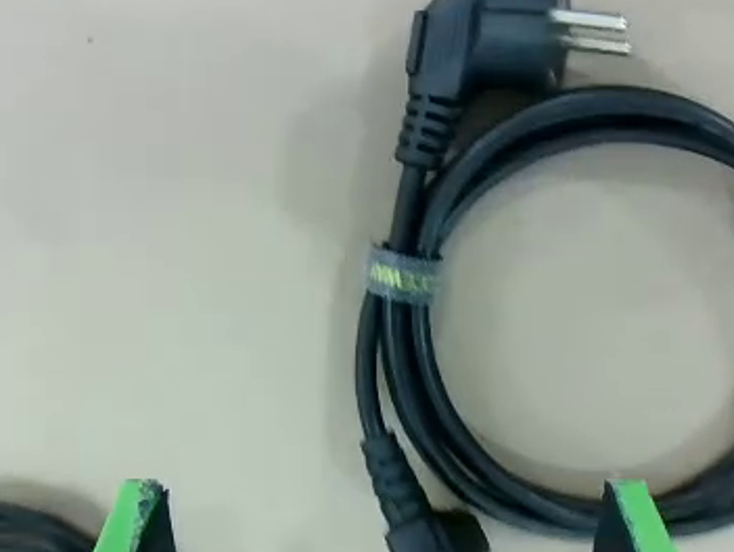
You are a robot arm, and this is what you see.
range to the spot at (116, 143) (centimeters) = 21.3
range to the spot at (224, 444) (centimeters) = 23.1
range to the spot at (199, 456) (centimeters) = 23.2
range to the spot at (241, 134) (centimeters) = 21.2
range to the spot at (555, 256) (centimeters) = 21.5
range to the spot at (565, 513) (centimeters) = 21.9
